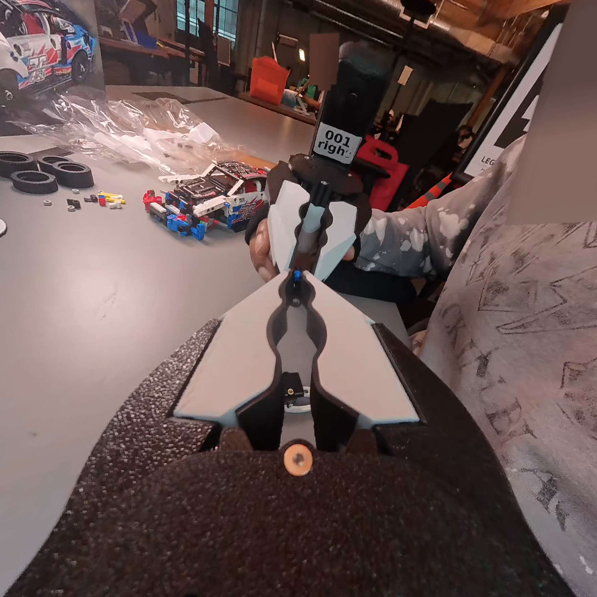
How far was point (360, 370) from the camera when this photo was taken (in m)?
0.076

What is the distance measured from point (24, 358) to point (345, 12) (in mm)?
6899

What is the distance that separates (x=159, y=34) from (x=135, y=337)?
551.6 cm

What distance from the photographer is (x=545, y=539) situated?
0.488 ft

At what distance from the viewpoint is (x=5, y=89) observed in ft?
1.297

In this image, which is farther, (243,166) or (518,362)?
(243,166)

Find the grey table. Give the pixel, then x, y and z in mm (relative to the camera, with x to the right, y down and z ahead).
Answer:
(97, 290), at (-199, -8, 247)

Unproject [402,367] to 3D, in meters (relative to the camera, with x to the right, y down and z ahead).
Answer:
(0.032, 0.021, 0.078)

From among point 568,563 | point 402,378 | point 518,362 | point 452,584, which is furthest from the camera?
point 518,362

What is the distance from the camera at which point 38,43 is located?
1.338ft

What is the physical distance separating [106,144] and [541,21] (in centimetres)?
687.5

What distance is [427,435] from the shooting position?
6.0 centimetres

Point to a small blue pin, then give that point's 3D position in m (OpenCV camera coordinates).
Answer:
[296, 275], at (-0.001, -0.012, 0.132)

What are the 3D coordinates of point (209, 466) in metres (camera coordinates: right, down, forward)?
(-0.018, 0.034, 0.051)

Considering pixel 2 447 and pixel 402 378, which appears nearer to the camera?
pixel 402 378

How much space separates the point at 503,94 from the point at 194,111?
0.908 metres

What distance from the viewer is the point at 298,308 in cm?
31.2

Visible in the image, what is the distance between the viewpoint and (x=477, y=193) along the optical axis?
12.85 inches

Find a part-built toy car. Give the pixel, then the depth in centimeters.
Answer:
[210, 200], 37.0 centimeters

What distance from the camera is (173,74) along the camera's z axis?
3.158 m
